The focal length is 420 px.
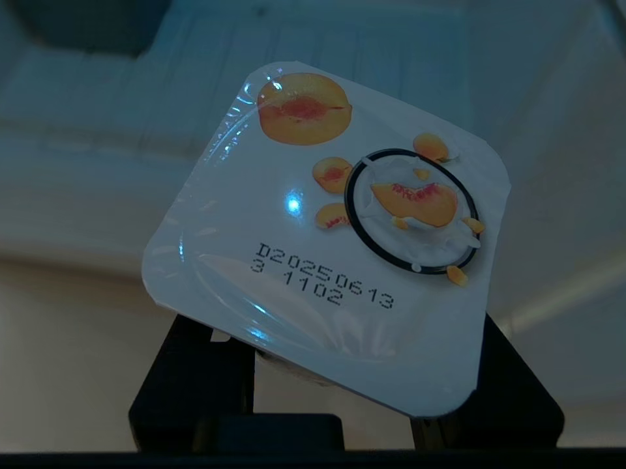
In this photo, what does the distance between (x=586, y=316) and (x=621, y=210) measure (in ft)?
0.134

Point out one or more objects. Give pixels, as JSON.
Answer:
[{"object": "peach cup", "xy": [321, 234]}]

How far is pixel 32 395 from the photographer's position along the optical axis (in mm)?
244

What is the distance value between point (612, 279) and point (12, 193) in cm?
29.8

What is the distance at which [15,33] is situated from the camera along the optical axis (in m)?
0.263

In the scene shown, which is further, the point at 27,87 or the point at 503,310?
the point at 27,87

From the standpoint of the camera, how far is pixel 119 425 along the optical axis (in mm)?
240

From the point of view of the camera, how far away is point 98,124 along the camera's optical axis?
26.5cm

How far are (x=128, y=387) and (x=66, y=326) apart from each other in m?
0.059

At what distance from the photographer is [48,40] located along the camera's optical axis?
28.0cm

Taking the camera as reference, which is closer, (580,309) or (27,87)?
(580,309)

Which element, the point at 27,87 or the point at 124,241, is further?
the point at 27,87

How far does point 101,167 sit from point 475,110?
231mm

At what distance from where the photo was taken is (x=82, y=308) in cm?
26.6

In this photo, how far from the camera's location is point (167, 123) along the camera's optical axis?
0.267 meters

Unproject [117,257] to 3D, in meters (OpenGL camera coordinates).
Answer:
(-0.114, -0.013, -0.238)

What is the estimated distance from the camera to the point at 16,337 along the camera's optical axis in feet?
0.842

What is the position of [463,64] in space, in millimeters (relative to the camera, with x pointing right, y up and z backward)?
(98, 111, -284)
